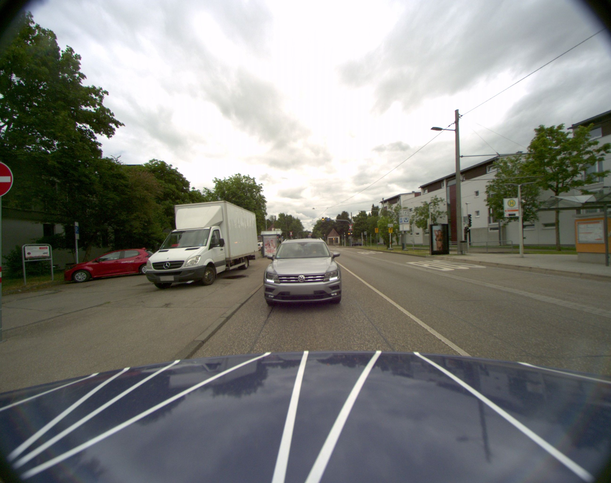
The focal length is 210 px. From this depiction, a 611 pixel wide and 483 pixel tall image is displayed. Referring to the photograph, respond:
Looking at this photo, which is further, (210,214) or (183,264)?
(210,214)

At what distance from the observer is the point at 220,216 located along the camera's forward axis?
364 inches

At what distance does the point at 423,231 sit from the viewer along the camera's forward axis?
133 feet

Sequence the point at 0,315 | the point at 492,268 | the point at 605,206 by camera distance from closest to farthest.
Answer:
the point at 0,315 < the point at 605,206 < the point at 492,268

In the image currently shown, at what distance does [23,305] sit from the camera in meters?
6.39

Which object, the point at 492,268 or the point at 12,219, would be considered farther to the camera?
the point at 12,219

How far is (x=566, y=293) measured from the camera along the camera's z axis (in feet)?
19.6

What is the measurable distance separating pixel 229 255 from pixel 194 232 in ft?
5.56

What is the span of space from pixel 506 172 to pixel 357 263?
21561 millimetres

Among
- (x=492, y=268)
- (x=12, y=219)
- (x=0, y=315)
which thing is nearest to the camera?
(x=0, y=315)

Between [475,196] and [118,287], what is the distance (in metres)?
38.0

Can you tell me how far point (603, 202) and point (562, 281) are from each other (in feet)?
10.3

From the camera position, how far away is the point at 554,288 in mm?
6487

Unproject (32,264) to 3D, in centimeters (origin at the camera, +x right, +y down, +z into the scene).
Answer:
(-1551, 118, 1212)

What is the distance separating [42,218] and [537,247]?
4172 cm

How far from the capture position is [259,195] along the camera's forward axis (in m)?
50.5

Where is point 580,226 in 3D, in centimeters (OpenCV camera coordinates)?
(1117, -71, 877)

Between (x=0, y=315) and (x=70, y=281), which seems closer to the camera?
(x=0, y=315)

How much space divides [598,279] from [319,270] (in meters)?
8.74

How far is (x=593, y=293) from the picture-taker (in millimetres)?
5836

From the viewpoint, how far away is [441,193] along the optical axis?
35099 mm

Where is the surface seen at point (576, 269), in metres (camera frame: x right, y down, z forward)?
(10.19, 0.97, 8.11)

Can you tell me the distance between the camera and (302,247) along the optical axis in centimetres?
626
